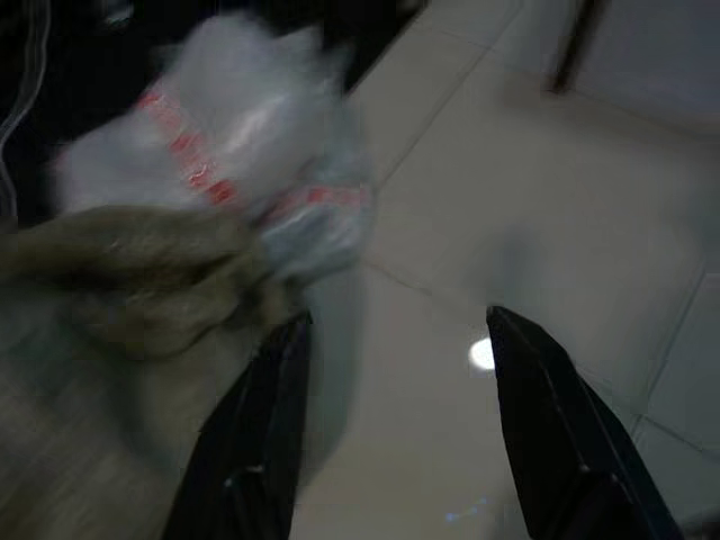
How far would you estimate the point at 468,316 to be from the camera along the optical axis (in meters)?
0.78

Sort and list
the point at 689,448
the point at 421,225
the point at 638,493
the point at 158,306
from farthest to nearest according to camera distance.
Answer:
the point at 421,225 > the point at 689,448 > the point at 158,306 > the point at 638,493

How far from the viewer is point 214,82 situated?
0.65 metres

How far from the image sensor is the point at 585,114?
36.08 inches

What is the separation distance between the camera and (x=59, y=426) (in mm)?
351

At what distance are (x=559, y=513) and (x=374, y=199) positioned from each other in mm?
817

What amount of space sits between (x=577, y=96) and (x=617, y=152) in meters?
0.15

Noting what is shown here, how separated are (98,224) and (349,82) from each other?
0.66m

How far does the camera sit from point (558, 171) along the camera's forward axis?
874 millimetres

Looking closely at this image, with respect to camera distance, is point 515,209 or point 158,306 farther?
point 515,209

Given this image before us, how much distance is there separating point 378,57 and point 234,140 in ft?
1.65

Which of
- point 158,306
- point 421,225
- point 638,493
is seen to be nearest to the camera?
point 638,493

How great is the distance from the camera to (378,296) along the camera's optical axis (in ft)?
2.65

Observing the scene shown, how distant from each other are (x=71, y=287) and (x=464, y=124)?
2.462ft

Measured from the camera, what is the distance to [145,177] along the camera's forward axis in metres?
0.63

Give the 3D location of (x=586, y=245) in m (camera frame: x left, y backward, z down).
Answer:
(-0.399, -0.825, -0.044)

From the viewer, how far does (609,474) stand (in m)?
0.07

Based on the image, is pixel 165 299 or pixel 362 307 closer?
pixel 165 299

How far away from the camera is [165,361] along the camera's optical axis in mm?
426

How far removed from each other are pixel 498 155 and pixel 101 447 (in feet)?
2.61

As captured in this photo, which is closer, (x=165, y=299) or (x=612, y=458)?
(x=612, y=458)

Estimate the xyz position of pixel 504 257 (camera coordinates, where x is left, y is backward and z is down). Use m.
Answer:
(-0.250, -0.822, -0.024)

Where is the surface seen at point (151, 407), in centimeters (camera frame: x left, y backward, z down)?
(18.7, -40.1, 12.1)
